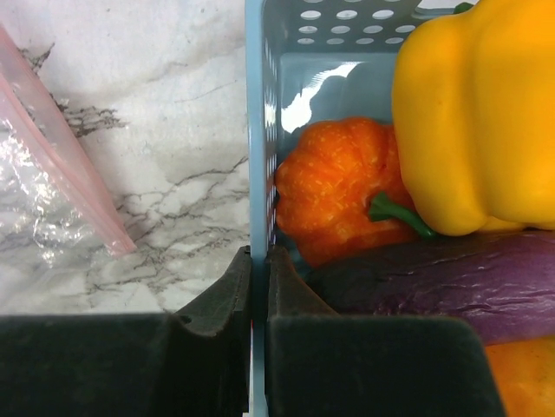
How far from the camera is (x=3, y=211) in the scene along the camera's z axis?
8.44 inches

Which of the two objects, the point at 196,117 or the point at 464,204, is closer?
the point at 464,204

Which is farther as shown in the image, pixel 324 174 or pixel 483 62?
pixel 324 174

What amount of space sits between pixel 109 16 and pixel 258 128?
0.466ft

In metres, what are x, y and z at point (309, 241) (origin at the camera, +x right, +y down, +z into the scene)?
(0.013, 0.014, 0.157)

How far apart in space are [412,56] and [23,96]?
0.705 ft

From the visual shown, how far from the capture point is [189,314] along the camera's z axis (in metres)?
0.078

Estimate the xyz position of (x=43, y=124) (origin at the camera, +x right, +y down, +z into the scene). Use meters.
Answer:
(-0.142, -0.052, 0.202)

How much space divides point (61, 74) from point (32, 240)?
0.106 meters

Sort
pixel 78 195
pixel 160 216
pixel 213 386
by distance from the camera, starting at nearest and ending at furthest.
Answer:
pixel 213 386
pixel 78 195
pixel 160 216

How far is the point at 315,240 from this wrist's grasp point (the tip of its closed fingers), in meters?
0.023

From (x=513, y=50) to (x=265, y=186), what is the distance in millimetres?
90

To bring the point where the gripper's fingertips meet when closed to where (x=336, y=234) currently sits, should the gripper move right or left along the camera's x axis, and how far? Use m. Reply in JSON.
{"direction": "right", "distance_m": 0.031}

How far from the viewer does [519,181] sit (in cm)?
10.3

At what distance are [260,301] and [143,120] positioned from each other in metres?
0.138

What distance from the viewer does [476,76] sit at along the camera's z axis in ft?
0.366

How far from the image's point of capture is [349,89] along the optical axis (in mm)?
188

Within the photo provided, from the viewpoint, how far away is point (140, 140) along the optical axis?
20.4 cm

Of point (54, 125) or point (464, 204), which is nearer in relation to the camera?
point (464, 204)

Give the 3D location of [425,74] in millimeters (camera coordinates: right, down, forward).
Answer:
(53, -50, 123)

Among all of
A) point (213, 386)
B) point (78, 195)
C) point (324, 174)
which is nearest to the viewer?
point (213, 386)

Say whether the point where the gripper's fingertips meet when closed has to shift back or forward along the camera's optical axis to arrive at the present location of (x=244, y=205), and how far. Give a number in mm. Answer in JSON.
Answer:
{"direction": "forward", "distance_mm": 63}

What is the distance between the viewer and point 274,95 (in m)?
0.157

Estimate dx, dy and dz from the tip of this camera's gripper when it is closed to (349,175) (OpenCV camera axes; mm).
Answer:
(37, -35, 1)

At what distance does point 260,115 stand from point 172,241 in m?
0.131

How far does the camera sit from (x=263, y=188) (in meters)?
0.122

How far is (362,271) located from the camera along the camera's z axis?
12.2 centimetres
